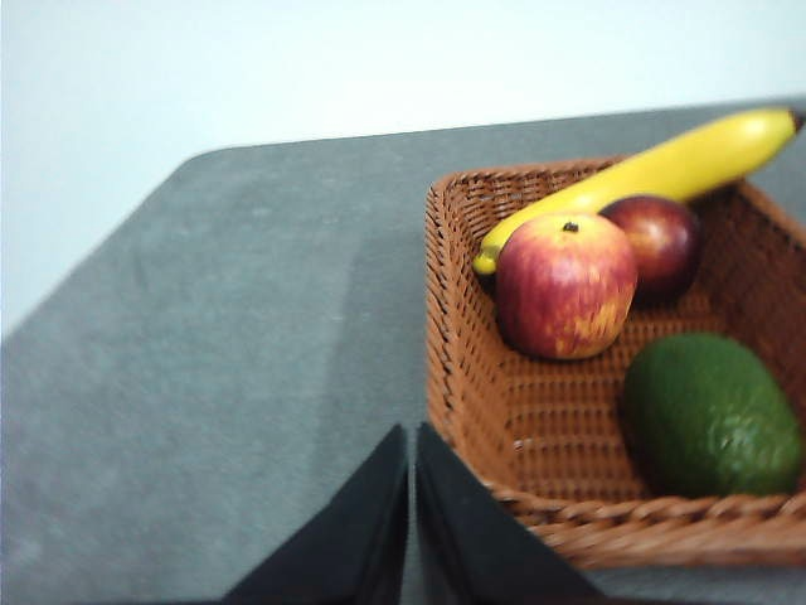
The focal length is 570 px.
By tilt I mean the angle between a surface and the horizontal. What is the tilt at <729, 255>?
70 degrees

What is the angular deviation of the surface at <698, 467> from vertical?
17 degrees

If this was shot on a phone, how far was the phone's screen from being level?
57 degrees

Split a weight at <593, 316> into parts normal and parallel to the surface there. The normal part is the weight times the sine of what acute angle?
0 degrees

